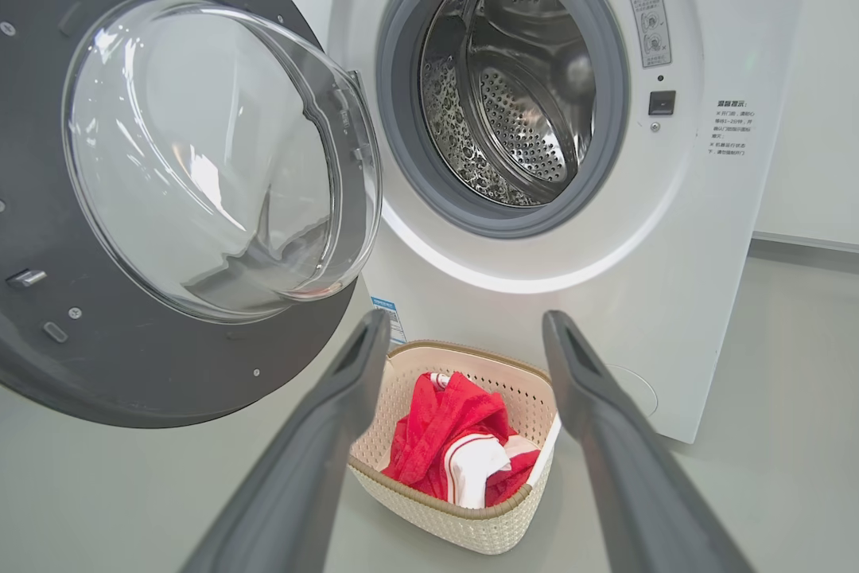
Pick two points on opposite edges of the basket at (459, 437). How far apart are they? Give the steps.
Physical size ≈ 23.8 cm
Endpoints: (423, 528), (493, 355)
Apparent size = √((493 − 423)² + (528 − 355)²) = 187 px
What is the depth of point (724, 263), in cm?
37.4
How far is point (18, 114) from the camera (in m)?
0.20
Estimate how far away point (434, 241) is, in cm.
62.0
